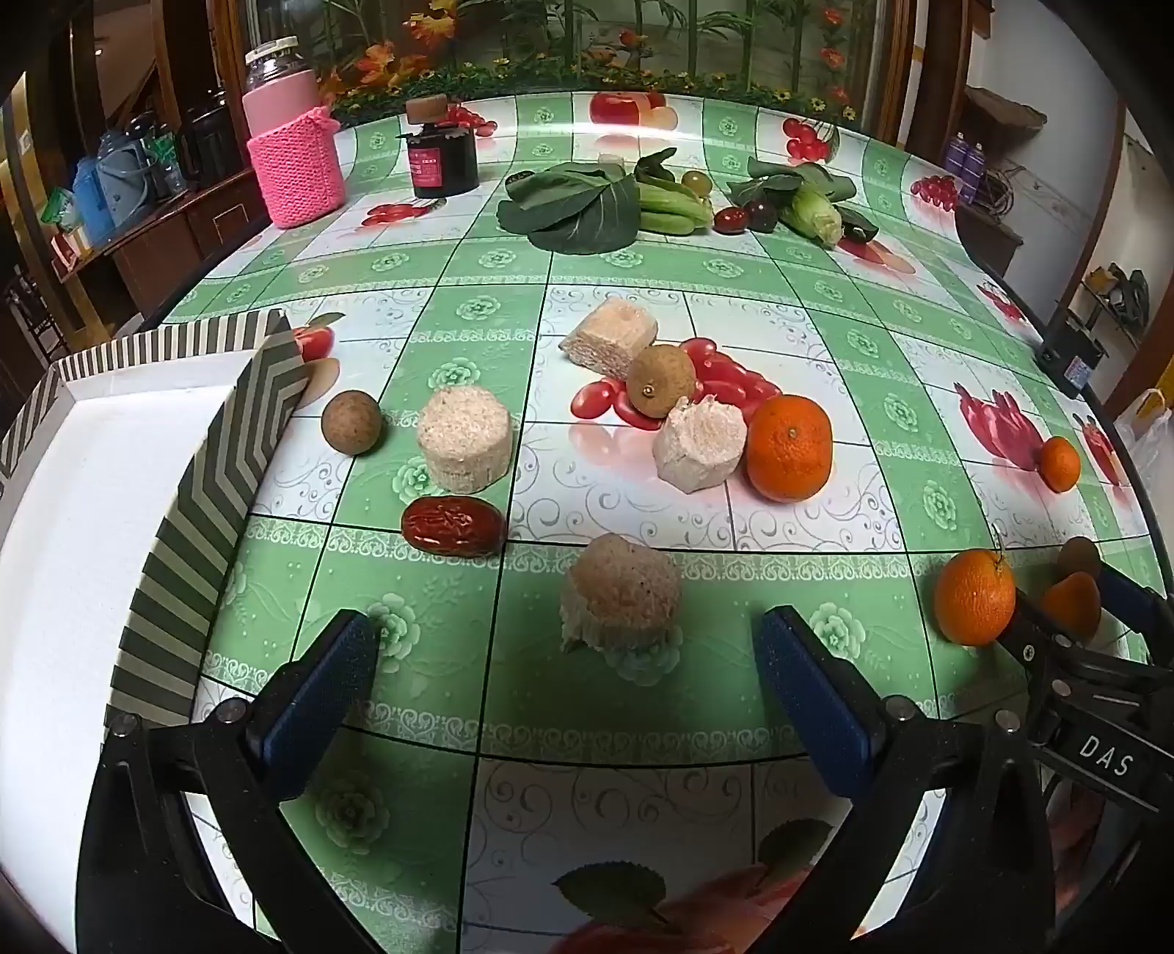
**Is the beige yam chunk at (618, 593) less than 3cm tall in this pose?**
yes

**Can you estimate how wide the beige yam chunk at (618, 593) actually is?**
2.8cm

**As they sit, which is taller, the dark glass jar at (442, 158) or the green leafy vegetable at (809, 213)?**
the dark glass jar

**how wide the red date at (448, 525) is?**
1.6cm

